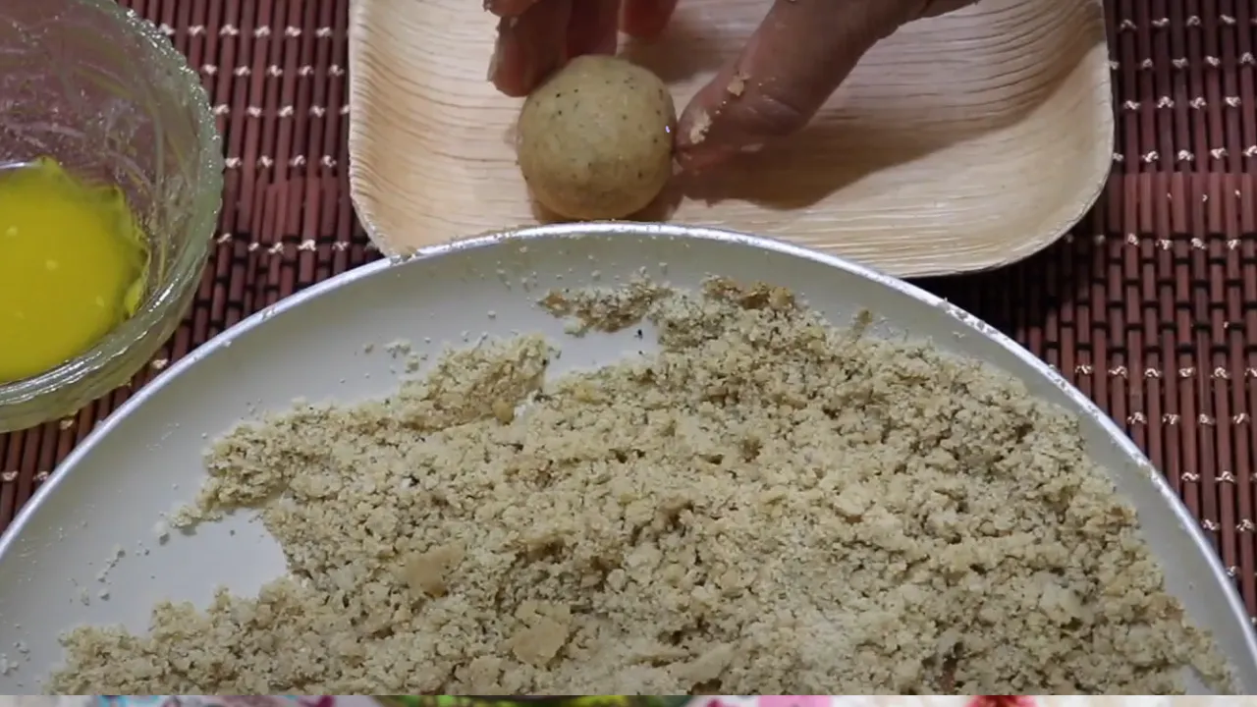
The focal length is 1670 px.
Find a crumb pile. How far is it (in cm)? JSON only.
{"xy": [676, 527], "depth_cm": 35.1}
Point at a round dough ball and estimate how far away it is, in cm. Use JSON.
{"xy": [597, 138], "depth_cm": 39.2}
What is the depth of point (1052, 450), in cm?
34.8
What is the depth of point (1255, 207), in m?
0.405
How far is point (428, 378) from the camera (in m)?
0.371
